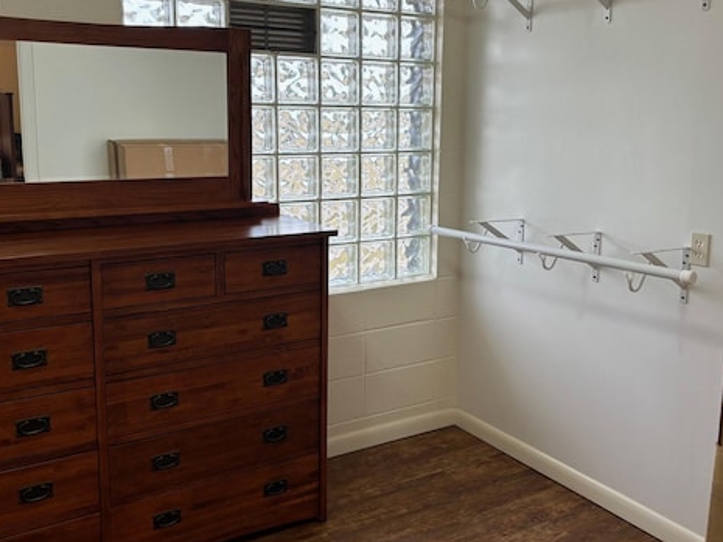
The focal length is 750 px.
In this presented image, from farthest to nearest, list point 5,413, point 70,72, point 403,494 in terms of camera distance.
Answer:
1. point 403,494
2. point 70,72
3. point 5,413

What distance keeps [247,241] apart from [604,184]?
1220 mm

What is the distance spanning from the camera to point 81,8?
233 centimetres

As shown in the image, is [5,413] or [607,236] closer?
[5,413]

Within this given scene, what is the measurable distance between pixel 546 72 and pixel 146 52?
1.40 metres

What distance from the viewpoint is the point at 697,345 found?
2.29 m

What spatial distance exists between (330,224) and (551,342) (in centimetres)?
96

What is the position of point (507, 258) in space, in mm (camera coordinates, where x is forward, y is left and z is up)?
(2982, -583, 50)

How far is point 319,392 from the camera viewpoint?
2.45 m

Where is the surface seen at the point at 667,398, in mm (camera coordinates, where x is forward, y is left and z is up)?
(2405, -980, -407)

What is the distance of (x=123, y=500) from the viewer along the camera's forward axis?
218 cm

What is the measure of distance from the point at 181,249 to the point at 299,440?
757 mm

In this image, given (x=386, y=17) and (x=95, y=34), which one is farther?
(x=386, y=17)

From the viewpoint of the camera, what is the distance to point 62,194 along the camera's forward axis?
7.56 feet

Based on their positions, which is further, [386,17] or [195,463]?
[386,17]

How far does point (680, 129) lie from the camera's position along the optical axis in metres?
2.25

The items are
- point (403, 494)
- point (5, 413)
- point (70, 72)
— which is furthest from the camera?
point (403, 494)

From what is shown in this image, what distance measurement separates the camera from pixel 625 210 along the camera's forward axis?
2.46m

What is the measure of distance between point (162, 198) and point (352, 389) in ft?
3.64

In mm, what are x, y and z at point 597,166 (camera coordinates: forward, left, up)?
(2543, -810, 357)

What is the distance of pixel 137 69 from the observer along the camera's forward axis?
7.85ft

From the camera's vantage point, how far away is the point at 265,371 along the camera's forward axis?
2.33m

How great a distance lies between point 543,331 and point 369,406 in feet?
2.55
